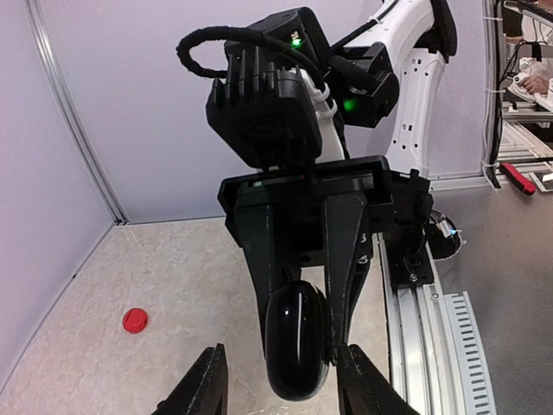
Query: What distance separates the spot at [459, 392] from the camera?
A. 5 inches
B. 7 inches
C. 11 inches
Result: C
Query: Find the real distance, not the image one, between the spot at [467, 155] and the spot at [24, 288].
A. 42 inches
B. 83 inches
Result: A
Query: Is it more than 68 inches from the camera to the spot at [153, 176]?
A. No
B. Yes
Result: A
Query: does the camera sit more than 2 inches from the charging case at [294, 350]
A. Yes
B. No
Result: A
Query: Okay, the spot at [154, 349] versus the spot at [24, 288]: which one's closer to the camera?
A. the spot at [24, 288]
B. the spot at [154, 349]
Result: B
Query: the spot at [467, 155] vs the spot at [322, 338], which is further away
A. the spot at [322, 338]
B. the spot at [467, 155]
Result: B
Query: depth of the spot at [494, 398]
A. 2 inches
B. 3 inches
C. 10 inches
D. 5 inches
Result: C
